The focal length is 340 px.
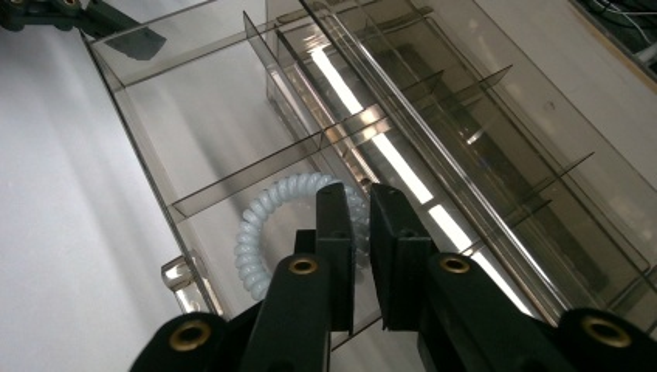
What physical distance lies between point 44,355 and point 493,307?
211 mm

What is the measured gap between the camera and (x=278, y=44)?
182 millimetres

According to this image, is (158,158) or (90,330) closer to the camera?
(90,330)

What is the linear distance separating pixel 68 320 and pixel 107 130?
11.3cm

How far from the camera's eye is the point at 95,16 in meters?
0.18

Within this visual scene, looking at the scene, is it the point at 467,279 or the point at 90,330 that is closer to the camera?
the point at 467,279

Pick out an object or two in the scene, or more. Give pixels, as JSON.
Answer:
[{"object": "white spiral hair tie", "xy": [259, 225]}]

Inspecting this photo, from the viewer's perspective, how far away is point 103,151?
20.9 centimetres

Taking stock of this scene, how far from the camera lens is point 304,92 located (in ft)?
0.60

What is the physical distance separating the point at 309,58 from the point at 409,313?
14.1cm

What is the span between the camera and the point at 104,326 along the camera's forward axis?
0.575 ft

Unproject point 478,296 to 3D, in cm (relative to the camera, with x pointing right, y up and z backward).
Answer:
(2.8, -2.0, -6.1)

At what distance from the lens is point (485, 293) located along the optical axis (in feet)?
0.20

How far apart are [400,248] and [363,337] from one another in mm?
136

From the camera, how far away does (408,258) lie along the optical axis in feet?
0.25

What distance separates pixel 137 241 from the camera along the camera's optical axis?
0.19m

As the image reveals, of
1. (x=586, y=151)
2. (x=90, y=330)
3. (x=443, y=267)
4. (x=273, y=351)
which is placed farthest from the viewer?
(x=586, y=151)

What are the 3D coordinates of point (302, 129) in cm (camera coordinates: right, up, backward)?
(-1.5, 3.7, -21.5)
